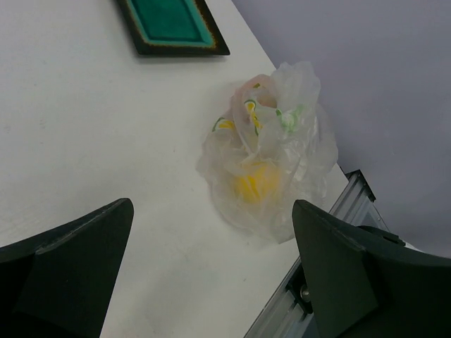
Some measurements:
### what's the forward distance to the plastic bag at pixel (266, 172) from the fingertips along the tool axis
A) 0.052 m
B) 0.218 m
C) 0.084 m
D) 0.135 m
B

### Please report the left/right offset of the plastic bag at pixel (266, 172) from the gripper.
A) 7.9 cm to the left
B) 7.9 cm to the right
B

